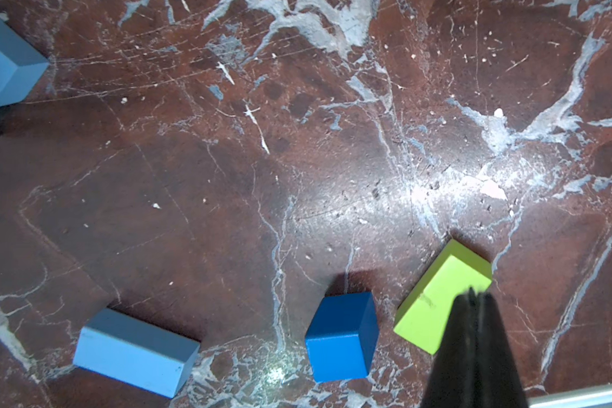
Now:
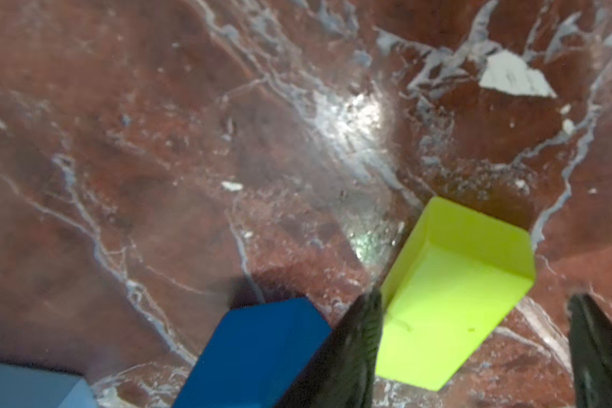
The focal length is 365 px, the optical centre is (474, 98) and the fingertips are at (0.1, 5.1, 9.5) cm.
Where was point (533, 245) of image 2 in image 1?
[492, 272]
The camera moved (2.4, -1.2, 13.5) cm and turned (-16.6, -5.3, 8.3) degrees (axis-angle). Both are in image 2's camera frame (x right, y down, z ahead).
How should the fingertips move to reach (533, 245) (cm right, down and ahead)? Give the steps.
In image 1: (492, 272)
Lens distortion: small, but non-square pixels can throw off triangulation
Depth ≈ 10.5 cm
Right of the camera ≈ 1.7 cm
Down from the camera ≈ 3.9 cm
From the fingertips = (right, down, depth) - fingertips = (1.7, 3.9, 10.5) - (0.1, 5.1, 9.5) = (1.6, -1.2, 1.0) cm
Is that point where the fingertips would close? maybe
